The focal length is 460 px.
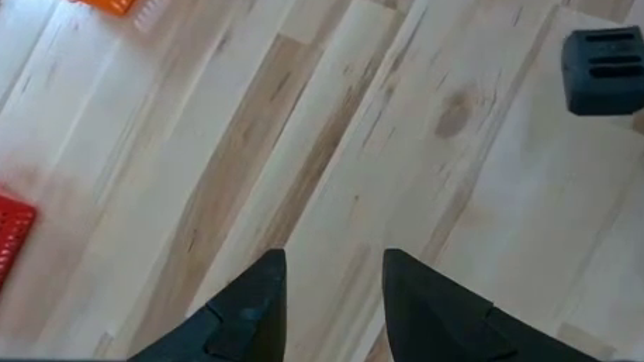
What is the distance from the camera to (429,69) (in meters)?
0.332

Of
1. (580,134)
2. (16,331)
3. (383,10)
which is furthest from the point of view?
(16,331)

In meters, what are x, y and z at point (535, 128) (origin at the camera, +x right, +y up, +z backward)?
(0.141, 0.034, -0.310)

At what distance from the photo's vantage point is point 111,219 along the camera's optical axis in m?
0.371

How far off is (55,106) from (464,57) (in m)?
0.353

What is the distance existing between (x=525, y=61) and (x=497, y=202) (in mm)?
99

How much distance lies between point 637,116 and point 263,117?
0.252 meters

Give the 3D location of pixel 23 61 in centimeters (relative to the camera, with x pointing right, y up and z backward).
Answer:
(-28.7, 11.5, -42.2)

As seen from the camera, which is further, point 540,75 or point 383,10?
point 383,10

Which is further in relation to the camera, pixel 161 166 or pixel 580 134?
pixel 161 166

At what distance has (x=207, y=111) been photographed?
0.368 meters

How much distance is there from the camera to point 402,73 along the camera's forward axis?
336 mm

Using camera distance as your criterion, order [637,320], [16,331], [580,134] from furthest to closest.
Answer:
[16,331] > [580,134] > [637,320]

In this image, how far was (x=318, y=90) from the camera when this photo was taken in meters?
0.349

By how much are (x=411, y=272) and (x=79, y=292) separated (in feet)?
1.182

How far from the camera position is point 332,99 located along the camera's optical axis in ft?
1.133

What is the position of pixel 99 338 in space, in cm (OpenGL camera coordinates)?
(-18.1, -12.8, -35.5)

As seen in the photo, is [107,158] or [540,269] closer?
[540,269]

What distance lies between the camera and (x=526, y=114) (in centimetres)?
31.2

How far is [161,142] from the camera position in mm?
372

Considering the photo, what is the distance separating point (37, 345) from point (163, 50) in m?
0.273

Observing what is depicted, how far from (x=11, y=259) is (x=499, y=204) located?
401mm

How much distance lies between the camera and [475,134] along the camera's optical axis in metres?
0.318
